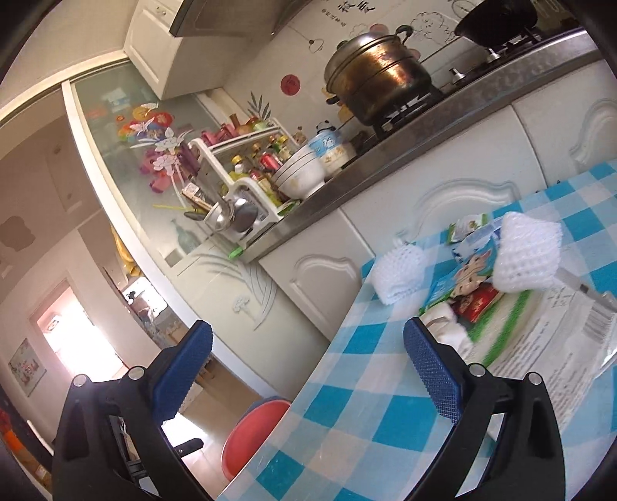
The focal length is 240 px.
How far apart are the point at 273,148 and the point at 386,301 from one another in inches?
27.34

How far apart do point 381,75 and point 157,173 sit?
2.694ft

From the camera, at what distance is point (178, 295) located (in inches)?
25.97

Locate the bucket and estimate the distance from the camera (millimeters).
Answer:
[251,439], 426 millimeters

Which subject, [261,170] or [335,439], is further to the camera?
[261,170]

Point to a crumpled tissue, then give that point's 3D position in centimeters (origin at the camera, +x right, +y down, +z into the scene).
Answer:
(444,323), at (12.2, 6.3, 18.6)

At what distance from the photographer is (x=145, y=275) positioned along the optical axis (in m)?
0.61

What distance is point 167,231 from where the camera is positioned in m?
0.73

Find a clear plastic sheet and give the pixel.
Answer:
[551,339]

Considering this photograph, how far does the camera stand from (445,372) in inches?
2.68

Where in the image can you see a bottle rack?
(246, 170)

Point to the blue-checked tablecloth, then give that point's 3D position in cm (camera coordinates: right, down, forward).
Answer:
(366, 385), at (6.6, 15.3, 24.5)

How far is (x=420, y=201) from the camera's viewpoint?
0.41 metres

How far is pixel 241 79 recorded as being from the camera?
941 mm

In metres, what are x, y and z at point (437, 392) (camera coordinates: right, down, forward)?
(0.049, 0.053, 0.071)

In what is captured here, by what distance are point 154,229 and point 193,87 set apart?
0.76m

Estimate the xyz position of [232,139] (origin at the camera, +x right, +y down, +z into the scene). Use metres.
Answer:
(-0.260, -0.386, 0.696)

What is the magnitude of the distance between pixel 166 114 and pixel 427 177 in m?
1.10

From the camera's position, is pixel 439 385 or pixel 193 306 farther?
pixel 193 306

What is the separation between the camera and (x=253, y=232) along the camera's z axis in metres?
0.71

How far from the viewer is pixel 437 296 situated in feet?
0.84

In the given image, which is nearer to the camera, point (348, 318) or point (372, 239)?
point (348, 318)
